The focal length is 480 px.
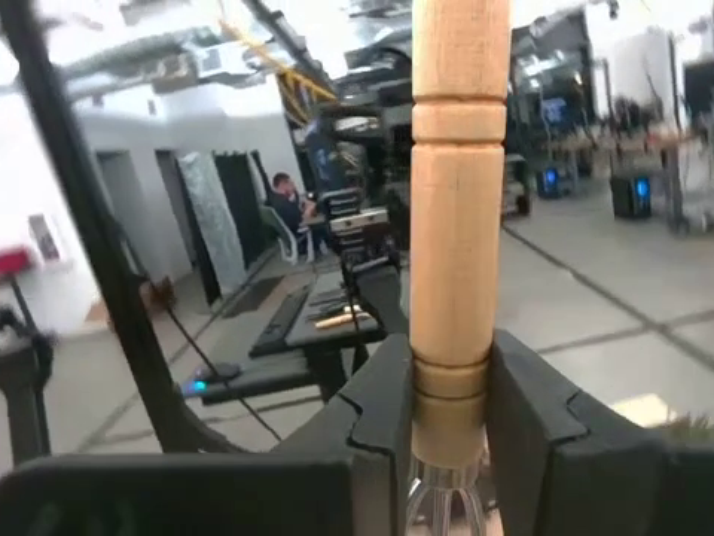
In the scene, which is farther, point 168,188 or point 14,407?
point 168,188

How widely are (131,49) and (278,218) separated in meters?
2.226

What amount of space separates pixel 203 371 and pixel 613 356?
7.585ft

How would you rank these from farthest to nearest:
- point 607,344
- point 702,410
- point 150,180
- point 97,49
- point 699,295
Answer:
point 150,180 → point 97,49 → point 699,295 → point 607,344 → point 702,410

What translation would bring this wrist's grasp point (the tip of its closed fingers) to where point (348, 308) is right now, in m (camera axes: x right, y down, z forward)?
(-0.038, 0.088, 1.157)

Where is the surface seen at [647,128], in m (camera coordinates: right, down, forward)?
(3.208, -1.536, 5.043)

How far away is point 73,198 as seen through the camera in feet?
2.010

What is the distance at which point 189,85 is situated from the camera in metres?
5.682

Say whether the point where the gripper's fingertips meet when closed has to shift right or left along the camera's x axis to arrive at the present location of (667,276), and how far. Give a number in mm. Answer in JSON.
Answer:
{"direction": "right", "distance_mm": 2357}

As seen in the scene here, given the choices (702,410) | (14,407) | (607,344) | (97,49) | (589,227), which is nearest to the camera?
(14,407)

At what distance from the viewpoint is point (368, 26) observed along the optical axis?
5048 mm

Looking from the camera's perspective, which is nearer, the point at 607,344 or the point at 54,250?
the point at 607,344

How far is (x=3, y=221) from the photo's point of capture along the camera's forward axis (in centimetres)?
523.1

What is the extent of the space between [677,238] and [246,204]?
4.675 metres

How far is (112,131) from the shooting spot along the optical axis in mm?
5661

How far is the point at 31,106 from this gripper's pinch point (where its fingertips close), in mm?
655

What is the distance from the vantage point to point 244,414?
3096 mm

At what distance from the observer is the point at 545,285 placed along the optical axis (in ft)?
12.840

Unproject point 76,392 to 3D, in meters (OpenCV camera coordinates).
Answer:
(-2.315, 1.032, 4.154)

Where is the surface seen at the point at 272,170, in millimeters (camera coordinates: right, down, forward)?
(-1002, -1176, 5921)

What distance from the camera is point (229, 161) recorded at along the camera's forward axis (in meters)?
5.869

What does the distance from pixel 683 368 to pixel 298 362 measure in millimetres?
2148

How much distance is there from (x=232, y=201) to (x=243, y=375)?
4.924 m

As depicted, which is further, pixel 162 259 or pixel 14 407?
pixel 162 259

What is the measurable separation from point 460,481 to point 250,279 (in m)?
5.914

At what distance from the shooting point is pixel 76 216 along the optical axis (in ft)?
2.025

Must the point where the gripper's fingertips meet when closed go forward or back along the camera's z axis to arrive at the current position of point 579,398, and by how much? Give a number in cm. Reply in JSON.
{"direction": "back", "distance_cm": 3.7}
